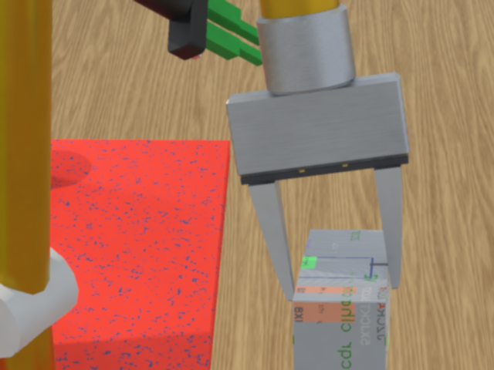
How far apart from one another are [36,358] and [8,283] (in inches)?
3.71

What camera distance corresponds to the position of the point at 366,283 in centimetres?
119.3

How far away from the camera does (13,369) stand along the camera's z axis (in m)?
1.499

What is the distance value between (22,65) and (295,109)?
253 mm

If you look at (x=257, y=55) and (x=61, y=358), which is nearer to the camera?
(x=61, y=358)

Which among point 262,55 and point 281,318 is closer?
point 262,55

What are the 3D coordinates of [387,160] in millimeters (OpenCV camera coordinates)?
(109, -19, 1212)

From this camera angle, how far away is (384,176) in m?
1.209

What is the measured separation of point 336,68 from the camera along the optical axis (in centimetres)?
118.1

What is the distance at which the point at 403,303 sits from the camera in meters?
3.381

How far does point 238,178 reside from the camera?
3846mm

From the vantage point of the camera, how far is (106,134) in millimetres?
4047

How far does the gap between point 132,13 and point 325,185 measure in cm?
115.0

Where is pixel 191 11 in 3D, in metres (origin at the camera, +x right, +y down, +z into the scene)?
(-0.063, -0.198, 1.784)

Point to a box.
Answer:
(342,302)

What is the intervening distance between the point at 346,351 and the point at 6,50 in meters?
0.390

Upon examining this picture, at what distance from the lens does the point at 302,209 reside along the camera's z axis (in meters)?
3.718

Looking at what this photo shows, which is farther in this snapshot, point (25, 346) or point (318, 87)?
point (25, 346)
